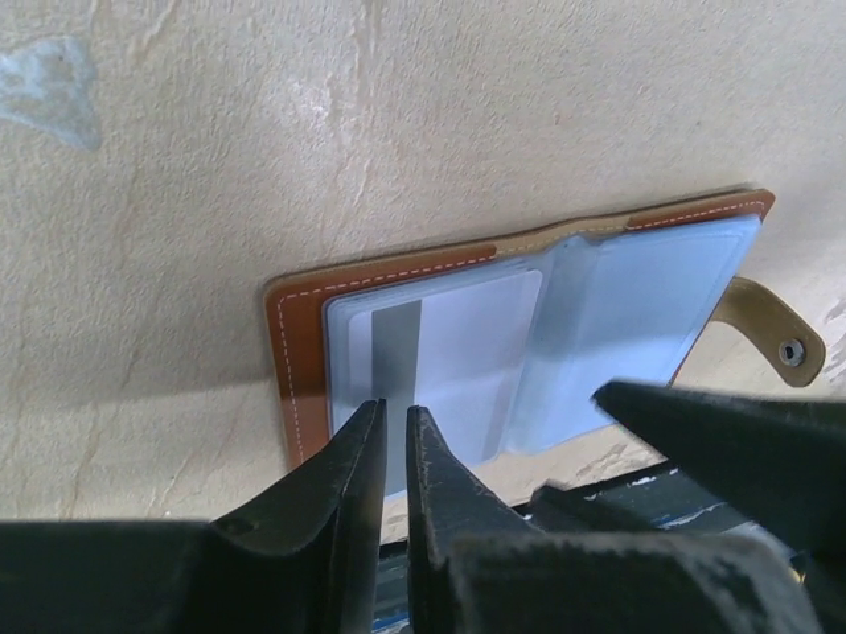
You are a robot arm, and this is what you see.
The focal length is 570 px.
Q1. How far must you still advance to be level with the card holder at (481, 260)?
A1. 2.6 centimeters

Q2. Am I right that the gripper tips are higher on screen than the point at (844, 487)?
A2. Yes

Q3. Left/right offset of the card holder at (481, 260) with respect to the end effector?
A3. Right by 2.2 centimeters

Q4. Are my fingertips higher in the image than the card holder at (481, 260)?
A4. No

